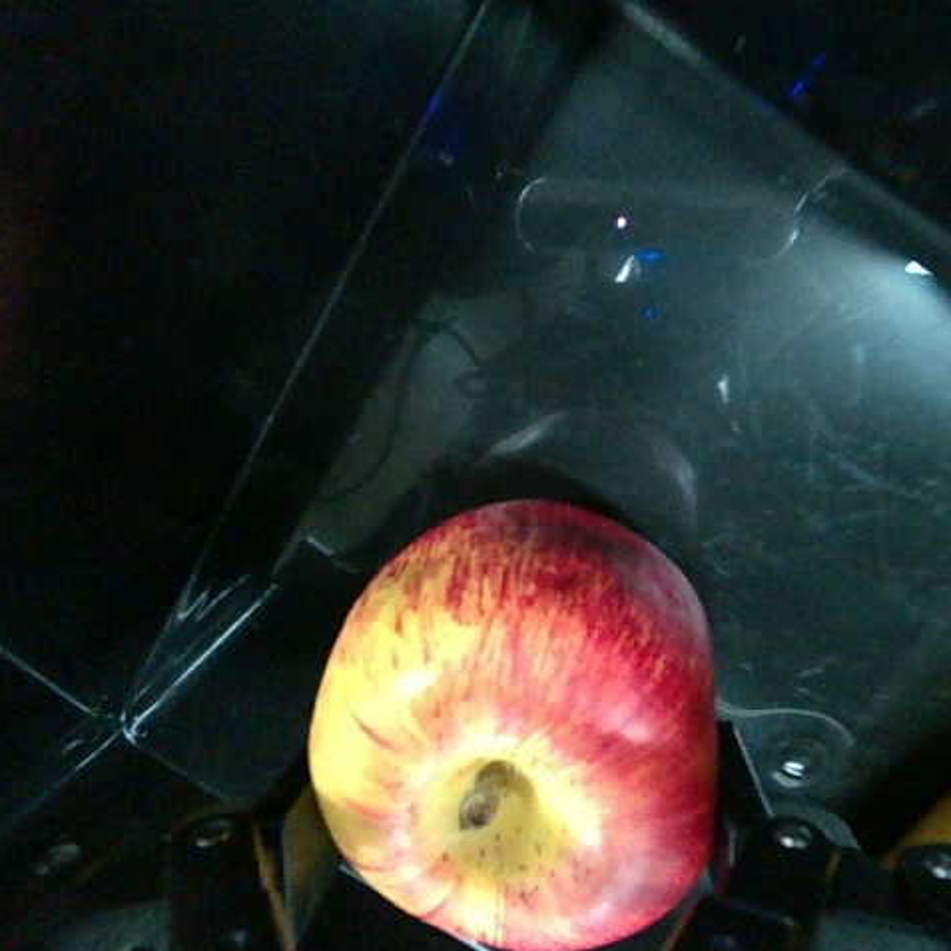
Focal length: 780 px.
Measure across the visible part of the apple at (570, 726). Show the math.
Real size ≈ 6.5 cm
Edges: (312, 726), (714, 726)
Size in pixels = 714 − 312 = 402 px
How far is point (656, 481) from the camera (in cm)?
16.7
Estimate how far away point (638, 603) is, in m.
0.124
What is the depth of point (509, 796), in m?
0.120
